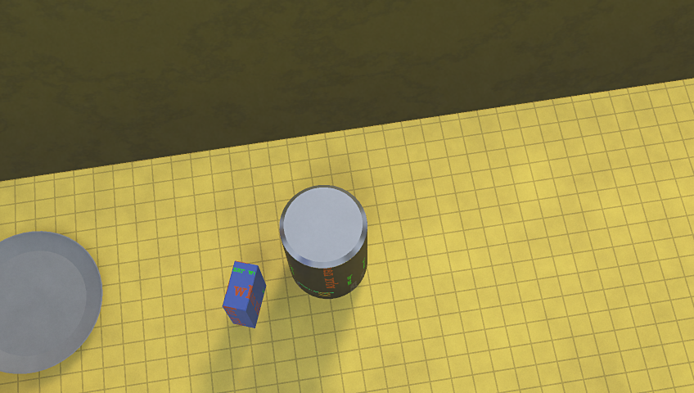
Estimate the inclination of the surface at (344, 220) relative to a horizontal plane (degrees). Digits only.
0
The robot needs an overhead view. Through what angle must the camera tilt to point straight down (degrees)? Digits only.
21
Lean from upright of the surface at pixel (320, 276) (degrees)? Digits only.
0
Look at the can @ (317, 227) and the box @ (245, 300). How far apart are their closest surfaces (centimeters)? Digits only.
2.6
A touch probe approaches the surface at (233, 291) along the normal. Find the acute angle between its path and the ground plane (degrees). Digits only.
90
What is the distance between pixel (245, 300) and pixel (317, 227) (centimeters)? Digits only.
9.2
